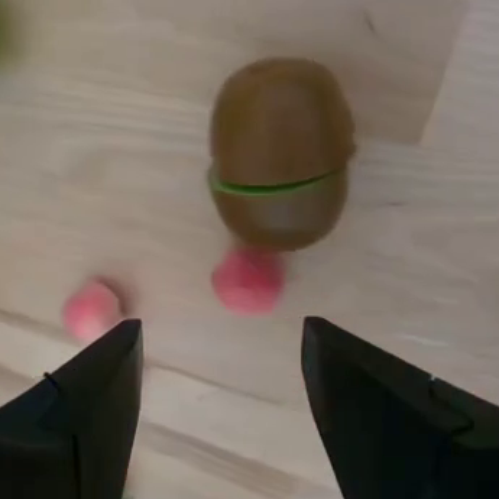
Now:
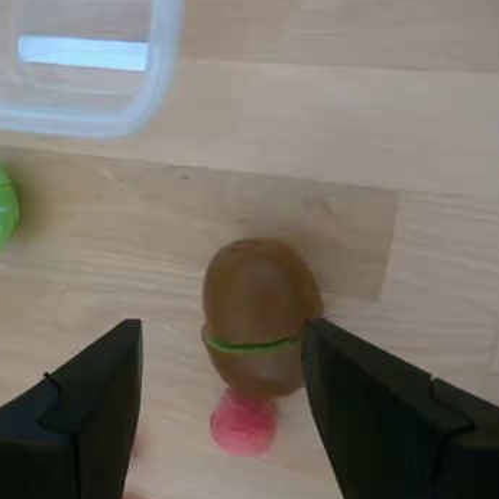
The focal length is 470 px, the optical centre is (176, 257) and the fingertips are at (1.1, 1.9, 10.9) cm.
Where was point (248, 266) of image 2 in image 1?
[268, 90]
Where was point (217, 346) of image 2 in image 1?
[226, 189]
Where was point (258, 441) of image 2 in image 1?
[263, 299]
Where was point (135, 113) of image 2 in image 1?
out of view
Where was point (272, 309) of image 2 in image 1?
[295, 143]
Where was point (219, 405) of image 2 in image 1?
[223, 259]
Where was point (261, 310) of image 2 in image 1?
[281, 144]
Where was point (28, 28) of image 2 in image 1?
out of view
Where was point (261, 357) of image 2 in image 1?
[278, 202]
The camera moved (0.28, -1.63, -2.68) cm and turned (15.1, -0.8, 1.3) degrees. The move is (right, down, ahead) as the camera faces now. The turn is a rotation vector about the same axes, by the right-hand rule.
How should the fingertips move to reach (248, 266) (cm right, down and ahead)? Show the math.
Same point in image 1: (268, 90)
Lens distortion: small
With the camera's turn undone = (268, 90) rotated by (-15.1, 0.8, -1.3) degrees = (267, 218)
Parallax in y = 218 - 266 = -48 px
Pixels from centre = 218 - 257 = -39 px
Depth = (focal length × move down - pixels from centre × move ahead) / parallax = (470 × (-1.63) - (-39) × (-2.68)) / (-48) = (-766.1 - 104.52) / (-48) = -870.62 / (-48) = 18.1 cm
Right of the camera = (x - centre x) × depth / focal length = (248 - 176) × 18.1 / 470 = 2.8 cm
Down from the camera = (y - centre y) × depth / focal length = (266 - 257) × 18.1 / 470 = 0.3 cm
Offset = (right, down, depth) - fingertips = (2.8, 0.3, 18.1) - (1.1, 1.9, 10.9) = (1.7, -1.6, 7.2) cm
Between the fingers? no
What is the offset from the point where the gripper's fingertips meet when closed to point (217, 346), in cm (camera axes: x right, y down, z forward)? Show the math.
Same point in image 1: (226, 189)
Lens distortion: small
With the camera's turn undone = (226, 189) rotated by (-15.1, 0.8, -1.3) degrees = (232, 312)
Parallax in y = 312 - 346 = -34 px
Pixels from centre = 312 - 257 = 55 px
Depth = (focal length × move down - pixels from centre × move ahead) / parallax = (470 × (-1.63) - 55 × (-2.68)) / (-34) = (-766.1 - (-147.4)) / (-34) = -618.7 / (-34) = 18.2 cm
Right of the camera = (x - centre x) × depth / focal length = (217 - 176) × 18.2 / 470 = 1.6 cm
Down from the camera = (y - centre y) × depth / focal length = (346 - 257) × 18.2 / 470 = 3.4 cm
Offset = (right, down, depth) - fingertips = (1.6, 3.4, 18.2) - (1.1, 1.9, 10.9) = (0.5, 1.5, 7.3) cm
Between the fingers? no
